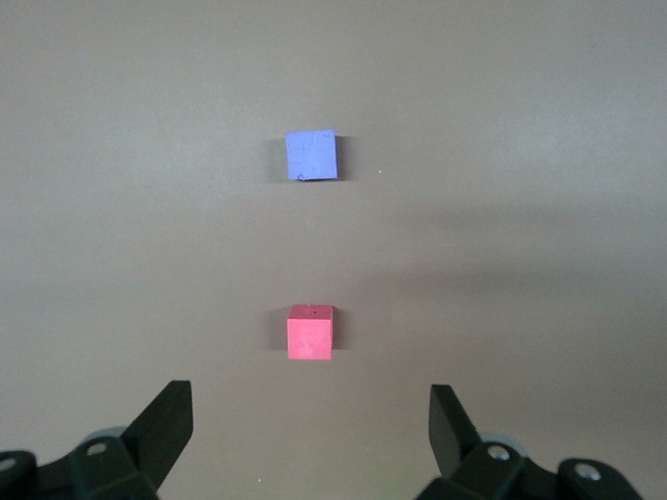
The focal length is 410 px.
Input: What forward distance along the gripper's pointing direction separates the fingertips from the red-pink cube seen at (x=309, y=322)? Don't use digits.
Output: thirty-eight centimetres
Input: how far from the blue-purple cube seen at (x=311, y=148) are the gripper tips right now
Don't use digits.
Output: thirty-nine centimetres
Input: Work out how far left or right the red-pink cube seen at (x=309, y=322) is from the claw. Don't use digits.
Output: three centimetres to the left
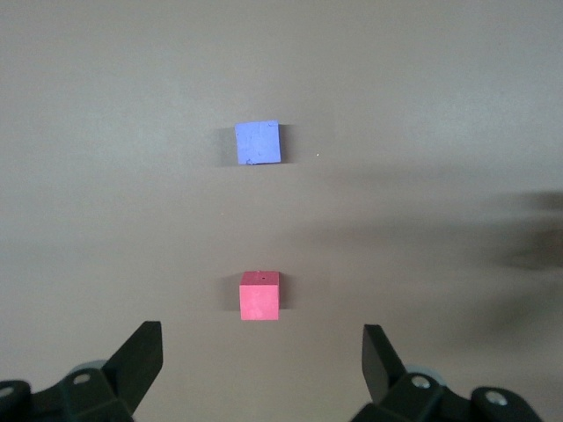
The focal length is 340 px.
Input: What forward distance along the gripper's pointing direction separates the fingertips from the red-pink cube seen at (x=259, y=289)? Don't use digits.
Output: thirty-six centimetres
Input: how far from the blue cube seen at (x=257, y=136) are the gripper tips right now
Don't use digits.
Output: thirty-seven centimetres
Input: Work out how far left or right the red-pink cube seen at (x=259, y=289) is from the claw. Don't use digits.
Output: three centimetres to the left
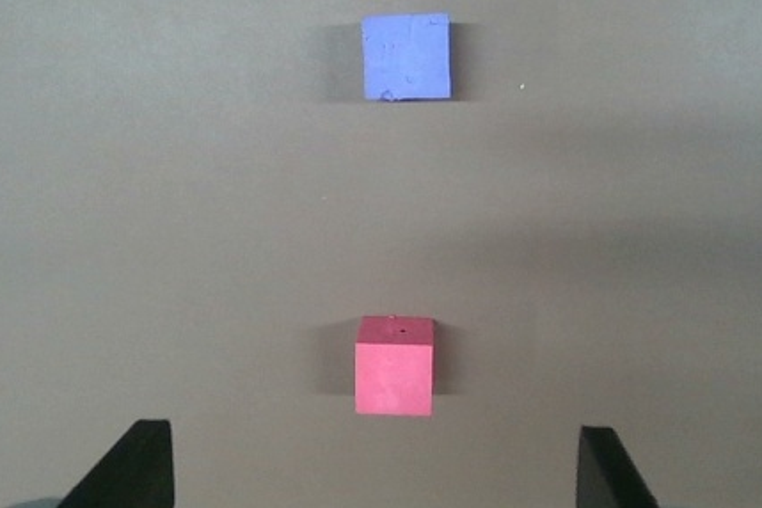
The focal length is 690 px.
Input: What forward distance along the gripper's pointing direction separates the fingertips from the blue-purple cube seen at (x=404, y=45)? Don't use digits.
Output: thirty-four centimetres
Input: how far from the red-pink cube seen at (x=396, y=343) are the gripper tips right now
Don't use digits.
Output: thirty-seven centimetres
